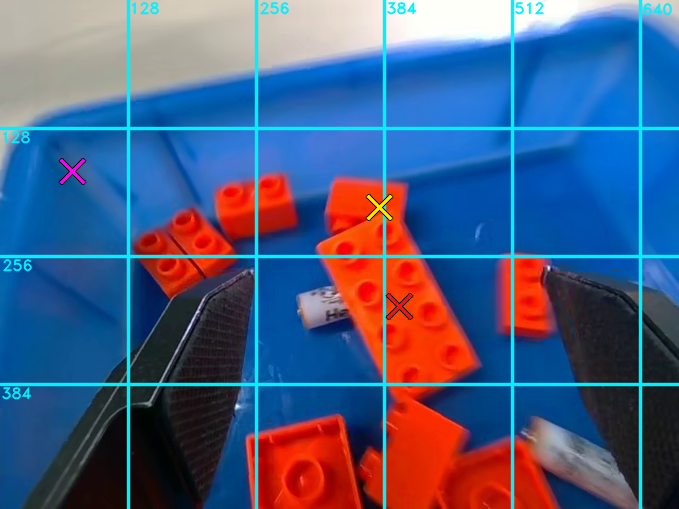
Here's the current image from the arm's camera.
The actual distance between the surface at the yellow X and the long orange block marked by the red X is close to 0.045 m.
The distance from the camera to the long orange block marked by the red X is 0.150 m.
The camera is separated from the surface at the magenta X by 0.157 m.
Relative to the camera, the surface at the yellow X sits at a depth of 0.174 m.
